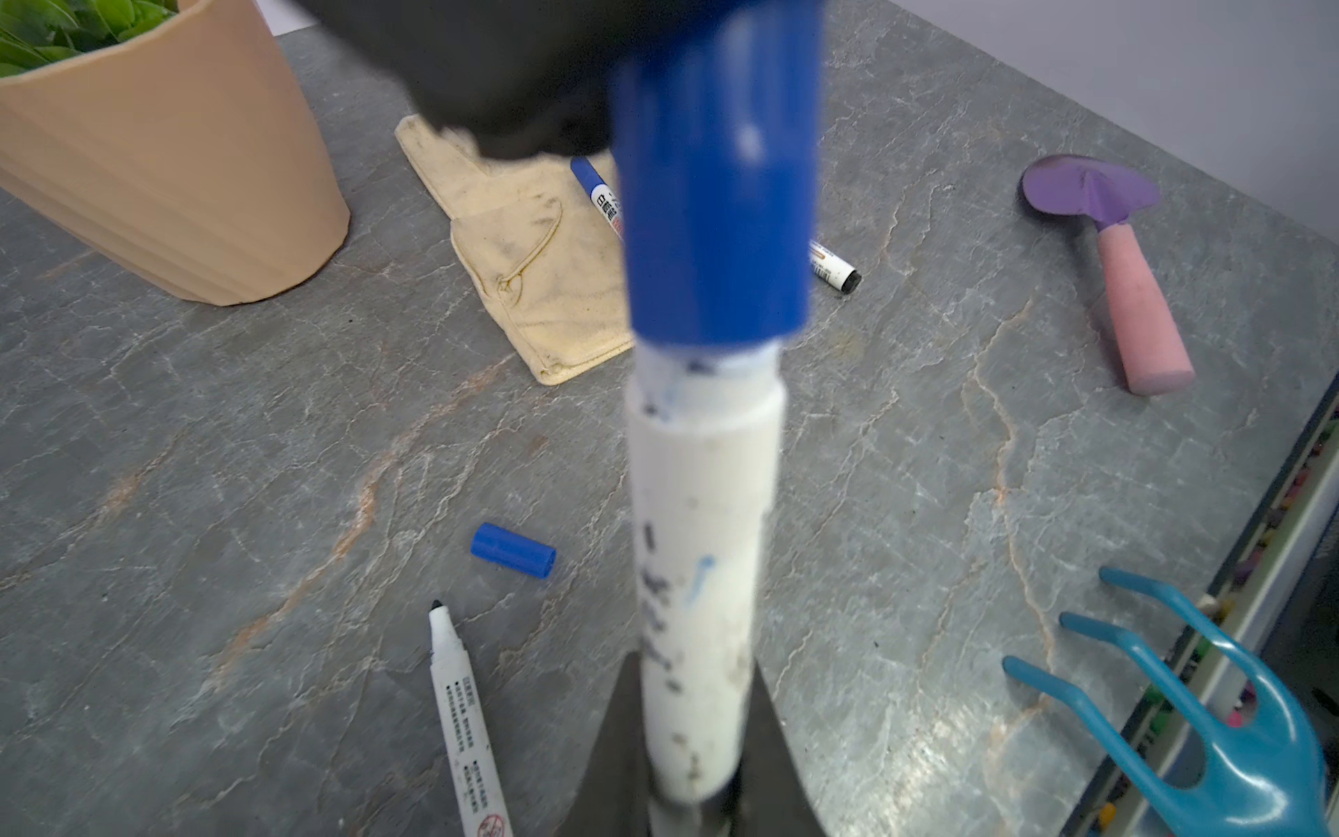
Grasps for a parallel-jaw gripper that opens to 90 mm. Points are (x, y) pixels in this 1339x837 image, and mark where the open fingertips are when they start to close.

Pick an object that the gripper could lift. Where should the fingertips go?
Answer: [[499, 597], [534, 515]]

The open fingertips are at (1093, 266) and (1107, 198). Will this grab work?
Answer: No

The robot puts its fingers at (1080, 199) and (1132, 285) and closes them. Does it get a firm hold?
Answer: No

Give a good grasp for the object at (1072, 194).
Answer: [[1064, 255], [1143, 225]]

